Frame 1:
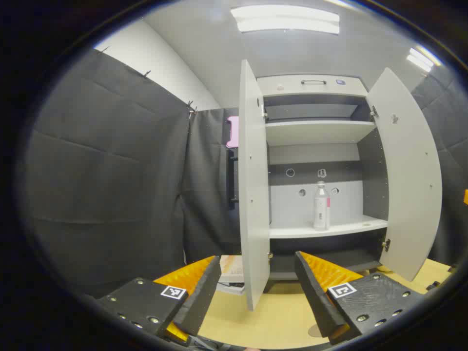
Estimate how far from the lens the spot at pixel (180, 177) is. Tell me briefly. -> 114.2 cm, roughly.
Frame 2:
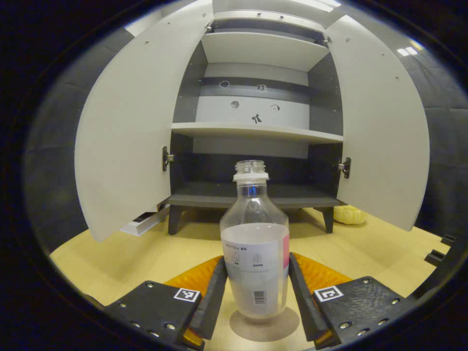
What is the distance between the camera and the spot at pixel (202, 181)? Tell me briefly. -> 59.2 cm.
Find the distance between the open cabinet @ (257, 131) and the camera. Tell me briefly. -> 38.4 cm from the camera.
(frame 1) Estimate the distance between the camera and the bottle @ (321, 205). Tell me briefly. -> 49.4 cm, roughly.
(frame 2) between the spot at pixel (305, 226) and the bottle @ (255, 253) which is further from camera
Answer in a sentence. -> The spot at pixel (305, 226) is the farther one.
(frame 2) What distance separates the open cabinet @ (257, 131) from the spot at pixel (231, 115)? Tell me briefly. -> approx 31.2 cm
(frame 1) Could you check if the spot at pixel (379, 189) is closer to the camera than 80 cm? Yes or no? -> Yes.
